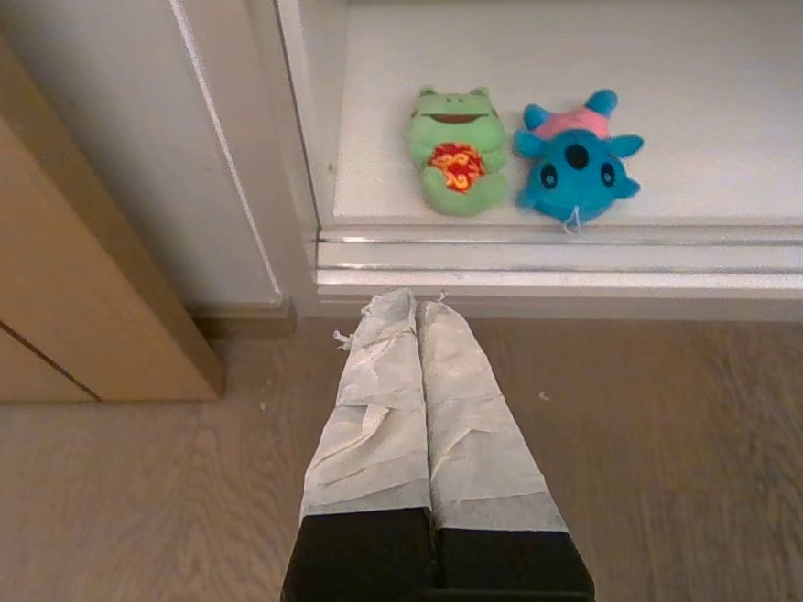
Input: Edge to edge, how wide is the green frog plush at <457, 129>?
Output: 126mm
